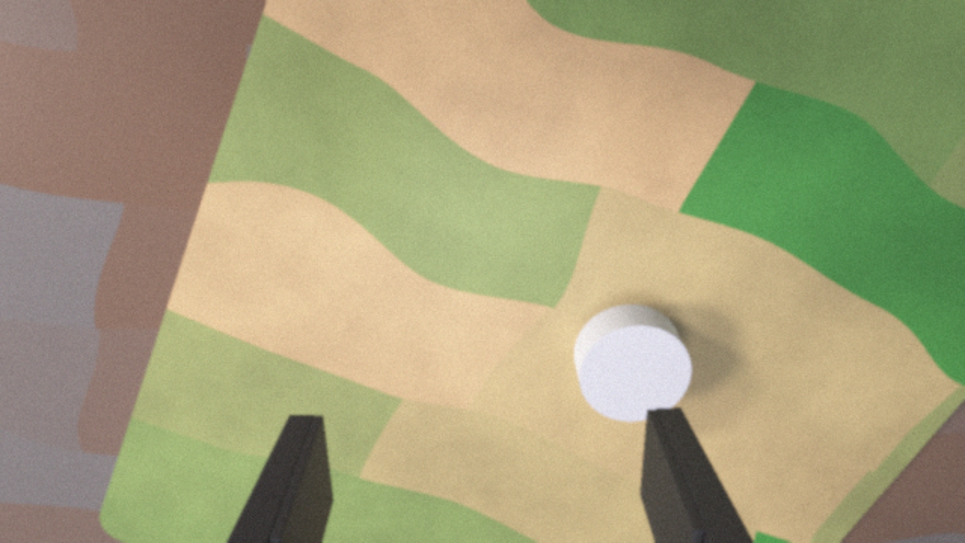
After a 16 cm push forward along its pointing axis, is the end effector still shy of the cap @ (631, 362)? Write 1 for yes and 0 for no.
0
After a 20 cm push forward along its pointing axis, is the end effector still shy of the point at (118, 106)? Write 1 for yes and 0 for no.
0
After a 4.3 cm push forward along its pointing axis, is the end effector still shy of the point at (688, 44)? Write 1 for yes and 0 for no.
1
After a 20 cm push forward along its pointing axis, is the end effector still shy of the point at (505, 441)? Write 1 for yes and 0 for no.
0
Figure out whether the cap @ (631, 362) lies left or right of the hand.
Right.
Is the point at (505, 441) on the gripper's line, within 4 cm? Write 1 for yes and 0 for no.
0
